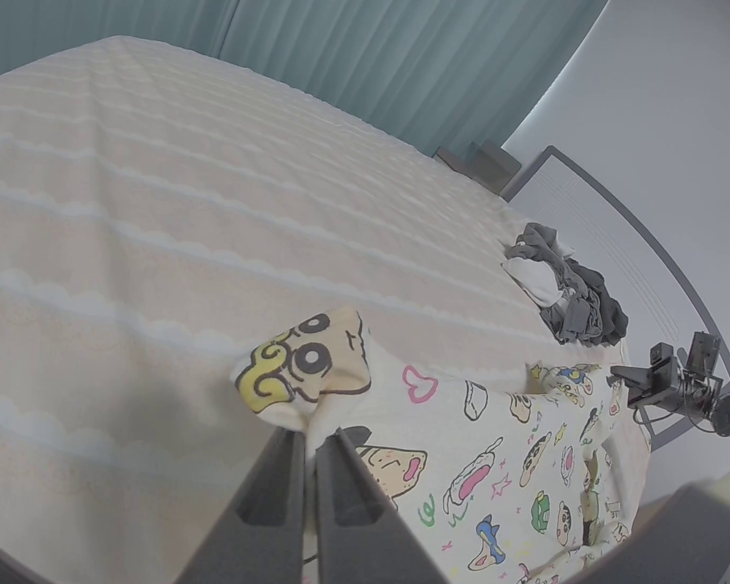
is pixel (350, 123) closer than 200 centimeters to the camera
Yes
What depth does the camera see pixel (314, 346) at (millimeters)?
Approximately 76 millimeters
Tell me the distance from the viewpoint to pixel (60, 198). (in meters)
Approximately 0.129 meters
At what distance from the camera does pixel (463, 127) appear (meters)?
Approximately 1.490 meters
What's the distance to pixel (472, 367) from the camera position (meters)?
Approximately 0.312 meters
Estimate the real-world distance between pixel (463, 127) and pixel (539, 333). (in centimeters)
Approximately 145.8 centimeters
